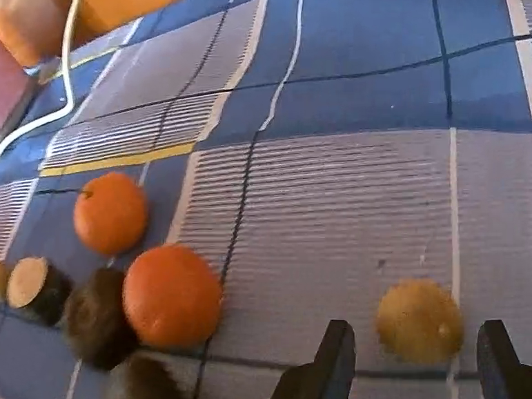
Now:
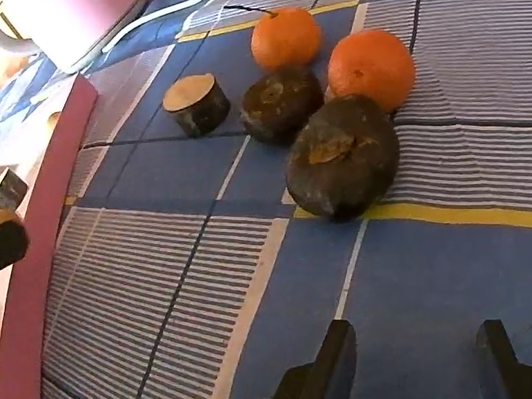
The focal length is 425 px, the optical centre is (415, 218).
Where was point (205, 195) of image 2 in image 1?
out of view
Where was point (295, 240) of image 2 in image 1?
out of view
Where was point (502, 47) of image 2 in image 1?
[339, 235]
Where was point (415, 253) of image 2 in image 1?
out of view
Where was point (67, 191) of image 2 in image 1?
out of view
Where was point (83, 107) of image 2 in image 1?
out of view
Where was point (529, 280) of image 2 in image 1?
out of view
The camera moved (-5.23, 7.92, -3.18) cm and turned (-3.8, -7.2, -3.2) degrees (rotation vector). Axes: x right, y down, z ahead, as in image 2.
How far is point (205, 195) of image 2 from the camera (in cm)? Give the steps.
In image 1: out of view, so can't triangulate
Depth by eye ≈ 18.5 cm
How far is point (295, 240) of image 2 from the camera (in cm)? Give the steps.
In image 1: out of view, so can't triangulate
Depth by eye ≈ 15.9 cm
